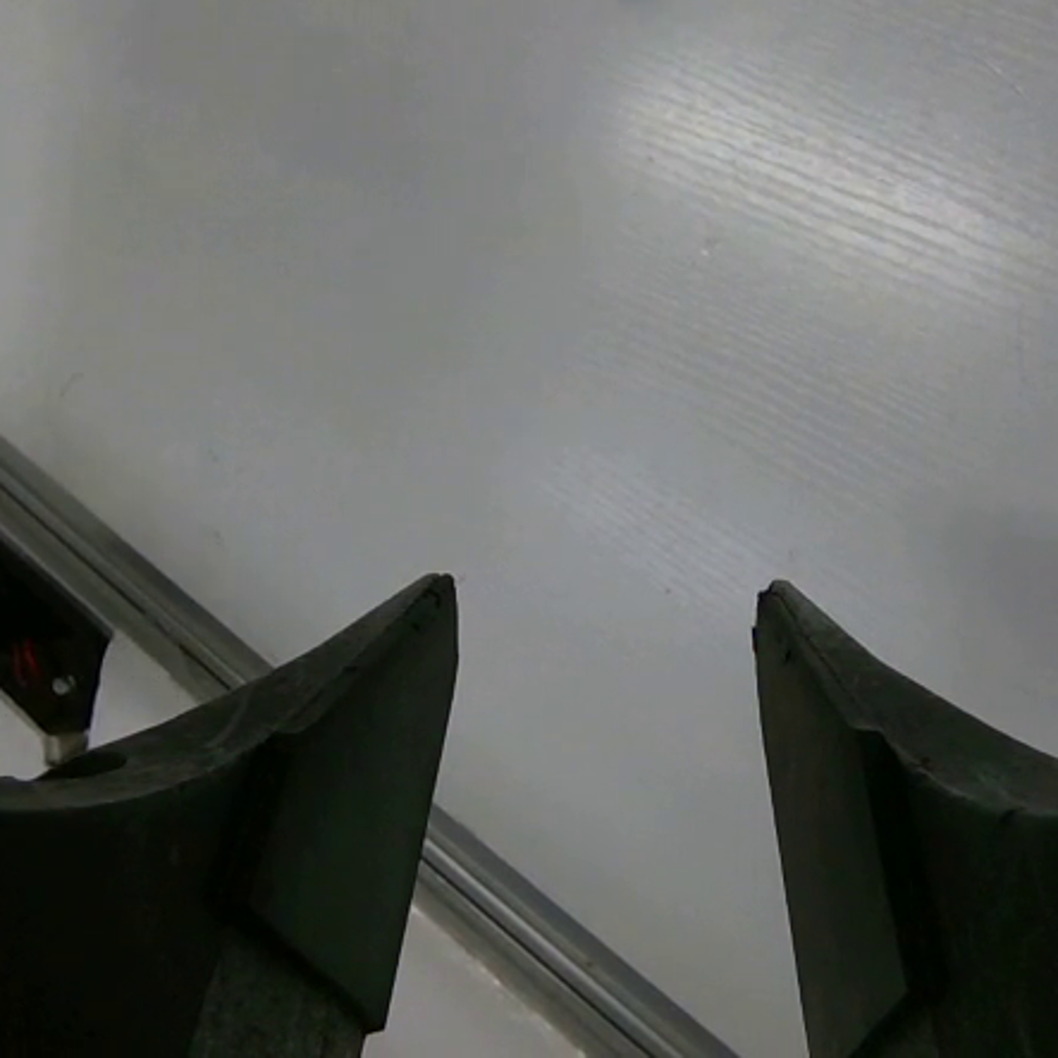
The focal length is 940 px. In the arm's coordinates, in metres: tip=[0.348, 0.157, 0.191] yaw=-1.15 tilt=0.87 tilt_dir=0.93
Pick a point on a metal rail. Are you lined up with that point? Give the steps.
Metal rail: pixel (540, 951)
Going straight down, the gripper lands at: (896, 471)
Error right in the picture ≈ -0.150 m
Error up in the picture ≈ -0.225 m
Picture right, in the arm's axes = (cos(yaw), sin(yaw)) = (cos(-1.15), sin(-1.15)) = (0.408, -0.913)
Picture up, in the arm's axes = (-sin(yaw), cos(yaw)) = (0.913, 0.408)
Move = error right × picture right + error up × picture up = -0.150 × (0.408, -0.913) + (-0.225) × (0.913, 0.408) = (-0.267, 0.045) m
Target = tip + move = (0.348, 0.157) + (-0.267, 0.045) = (0.081, 0.202) m
Distance to move = √((-0.267)² + 0.045²) = 0.271 m
Lined up (within 0.02 m)? 0.271 ≥ 0.02, so no
